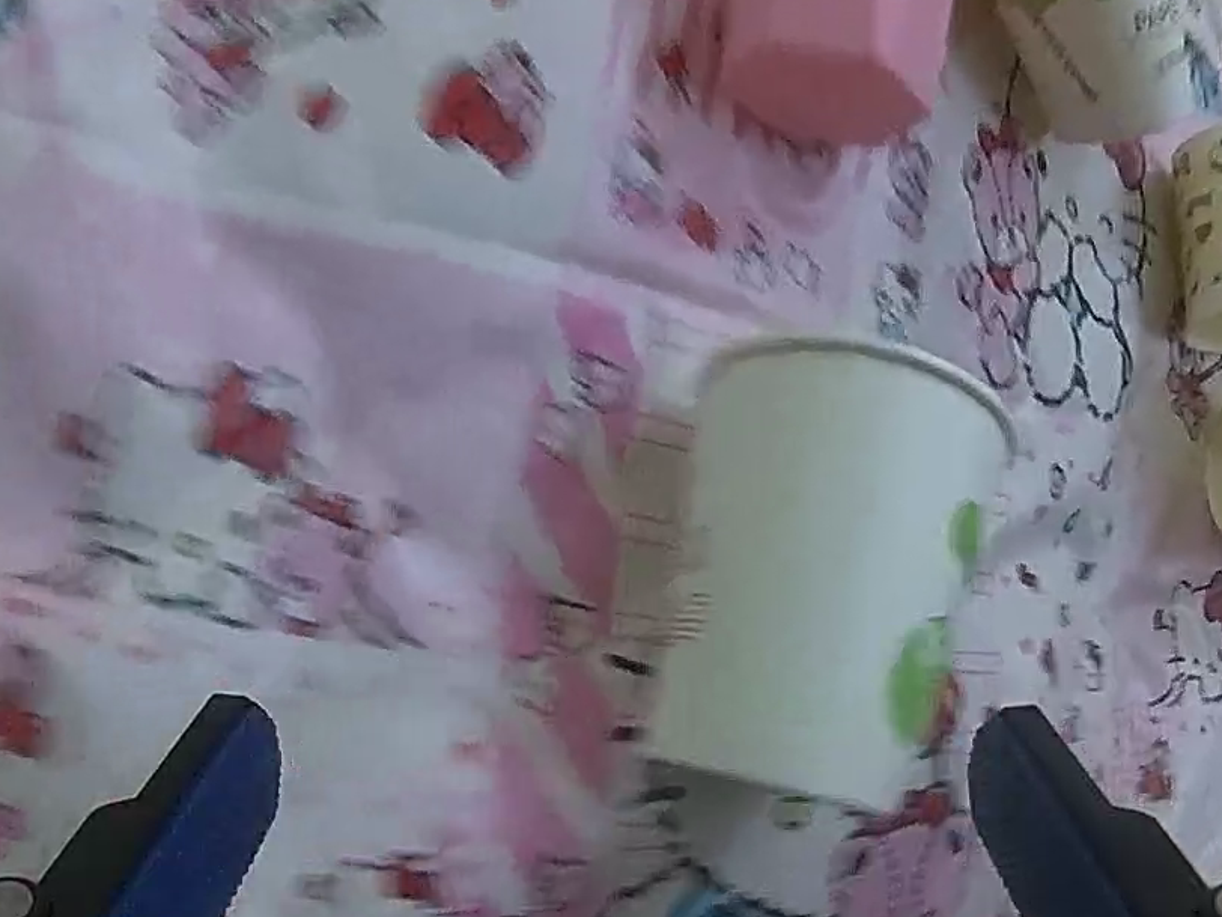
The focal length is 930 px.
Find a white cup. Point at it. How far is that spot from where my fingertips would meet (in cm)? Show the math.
Where the fingertips would meet: pixel (620, 700), depth ≈ 13.1 cm
White cup: pixel (845, 467), depth ≈ 15.9 cm
Ahead = object depth − fingertip depth = 15.9 − 13.1 = 2.8 cm
Right of the fingertips ≈ 3.9 cm
Down from the fingertips ≈ -3.3 cm
Total distance = √(ahead² + right² + down²) = √(2.8² + 3.9² + (-3.3)²) = 5.8 cm
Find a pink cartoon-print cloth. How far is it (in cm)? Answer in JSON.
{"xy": [127, 202], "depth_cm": 16.6}
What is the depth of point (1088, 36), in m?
0.229
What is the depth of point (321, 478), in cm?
18.5
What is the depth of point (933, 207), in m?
0.250
